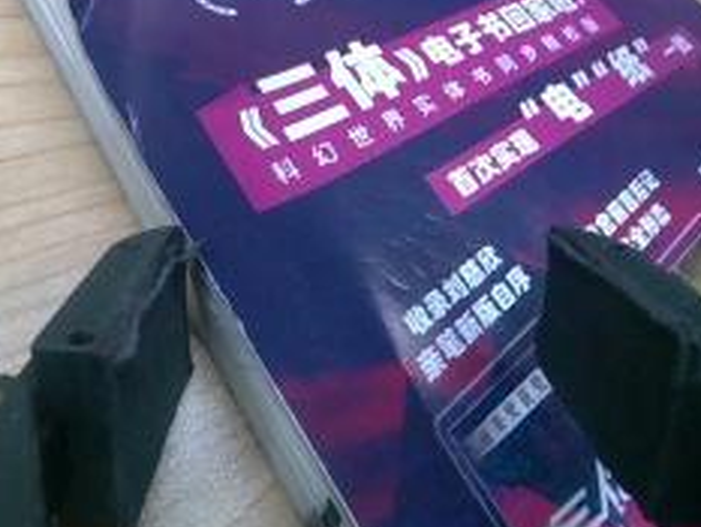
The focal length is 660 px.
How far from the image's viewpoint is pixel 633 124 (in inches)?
6.35

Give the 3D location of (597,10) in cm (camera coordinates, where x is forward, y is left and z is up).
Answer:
(18.4, -6.8, 7.0)

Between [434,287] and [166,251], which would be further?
[434,287]

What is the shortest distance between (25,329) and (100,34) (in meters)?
0.055

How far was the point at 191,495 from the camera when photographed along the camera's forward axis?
0.099 m

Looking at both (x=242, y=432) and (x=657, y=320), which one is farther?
(x=242, y=432)

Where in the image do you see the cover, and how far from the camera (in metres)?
(413,103), 0.140 metres

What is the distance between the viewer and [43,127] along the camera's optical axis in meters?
0.121

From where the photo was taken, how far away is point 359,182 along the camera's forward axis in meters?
0.124

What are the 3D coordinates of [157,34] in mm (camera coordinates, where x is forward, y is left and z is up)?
(125, 38, 45)

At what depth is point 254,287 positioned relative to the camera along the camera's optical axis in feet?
0.338

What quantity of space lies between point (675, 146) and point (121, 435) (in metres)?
0.147

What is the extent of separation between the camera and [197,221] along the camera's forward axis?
0.105m

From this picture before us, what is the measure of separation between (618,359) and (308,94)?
79mm

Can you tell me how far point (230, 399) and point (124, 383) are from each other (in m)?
0.043

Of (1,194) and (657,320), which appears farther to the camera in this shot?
(1,194)

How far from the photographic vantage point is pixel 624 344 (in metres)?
0.078

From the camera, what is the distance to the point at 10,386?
0.063 metres
